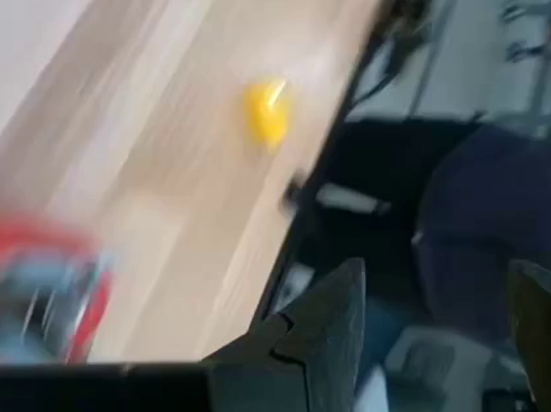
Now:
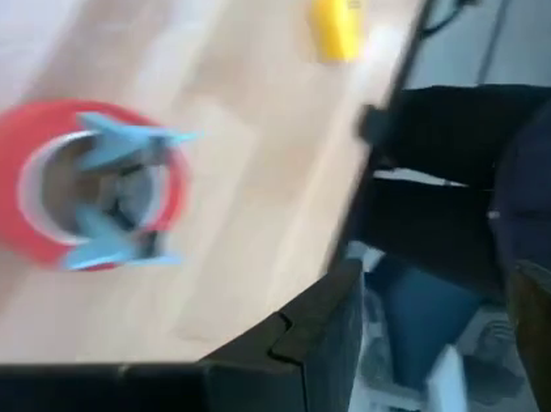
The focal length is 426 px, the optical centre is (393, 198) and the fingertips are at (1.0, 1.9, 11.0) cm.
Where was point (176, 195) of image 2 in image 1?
[101, 305]
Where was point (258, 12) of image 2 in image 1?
[189, 110]
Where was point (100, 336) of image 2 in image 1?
out of view
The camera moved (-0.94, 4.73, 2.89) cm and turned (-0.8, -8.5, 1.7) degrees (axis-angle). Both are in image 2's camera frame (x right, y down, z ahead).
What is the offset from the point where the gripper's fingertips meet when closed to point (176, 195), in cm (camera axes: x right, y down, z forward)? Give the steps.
Same point in image 1: (101, 305)
Lens distortion: small
With the camera's turn undone = (101, 305) rotated by (0.8, 8.5, -1.7) degrees = (189, 297)
Disparity in y = 297 - 195 = 102 px
Pixels from centre = 297 - 198 = 99 px
Depth = (focal length * move down - pixels from centre * move ahead) / disparity = (426 * 4.73 - 99 * 2.89) / 102 = (2014.98 - 286.11) / 102 = 1728.87 / 102 = 16.9 cm
Right of the camera = (x - centre x) * depth / focal length = (176 - 393) * 16.9 / 426 = -8.6 cm
Down from the camera = (y - centre y) * depth / focal length = (195 - 198) * 16.9 / 426 = -0.1 cm
From the fingertips = (right, down, depth) - fingertips = (-8.6, -0.1, 16.9) - (1.0, 1.9, 11.0) = (-9.6, -2.0, 5.9) cm
Between the fingers? no
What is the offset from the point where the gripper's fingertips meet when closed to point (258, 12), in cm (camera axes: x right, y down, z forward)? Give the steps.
Same point in image 1: (189, 110)
Lens distortion: small
With the camera's turn undone = (189, 110) rotated by (0.8, 8.5, -1.7) degrees = (259, 114)
Disparity in y = 114 - 12 = 102 px
Pixels from centre = 114 - 198 = -84 px
Depth = (focal length * move down - pixels from centre * move ahead) / disparity = (426 * 4.73 - (-84) * 2.89) / 102 = (2014.98 - (-242.76)) / 102 = 2257.74 / 102 = 22.1 cm
Right of the camera ≈ -7.1 cm
Down from the camera ≈ -9.8 cm
From the fingertips = (right, down, depth) - fingertips = (-7.1, -9.8, 22.1) - (1.0, 1.9, 11.0) = (-8.1, -11.7, 11.1) cm
Between the fingers? no
